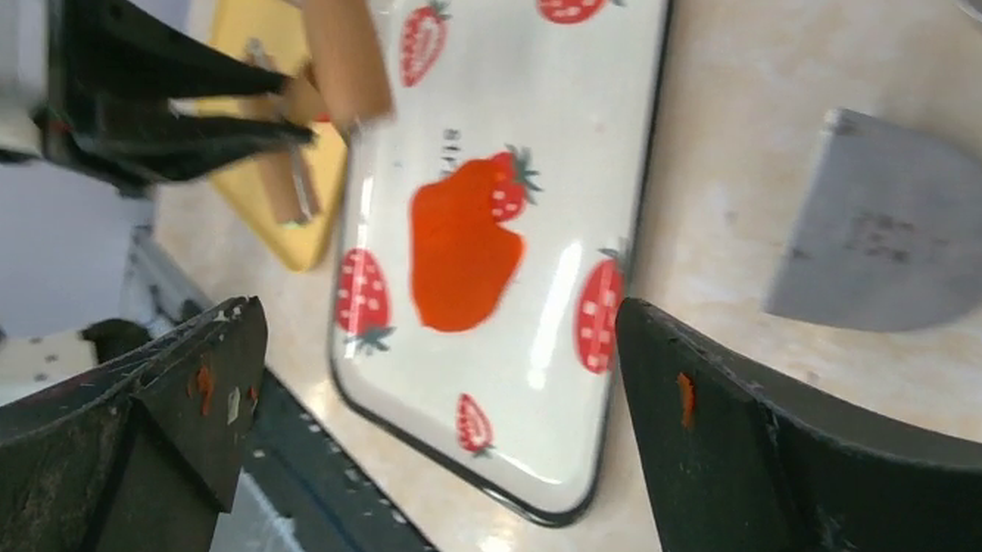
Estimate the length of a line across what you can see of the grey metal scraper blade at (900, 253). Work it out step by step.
Physical size ≈ 8.0 cm
Edge pixels: (874, 330), (939, 142)
Size in pixels = √((939 - 874)² + (330 - 142)²) = 199 px
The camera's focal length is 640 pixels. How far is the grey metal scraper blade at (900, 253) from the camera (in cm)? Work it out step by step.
Distance from the camera = focal length × physical size / size in pixels = 640 × 8.0 / 199 = 25.7 cm
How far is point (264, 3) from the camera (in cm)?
65.8
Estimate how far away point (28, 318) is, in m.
0.865
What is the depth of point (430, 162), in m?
0.474
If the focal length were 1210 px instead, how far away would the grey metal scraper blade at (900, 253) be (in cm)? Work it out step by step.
Distance from the camera = focal length × physical size / size in pixels = 1210 × 8.0 / 199 = 48.6 cm
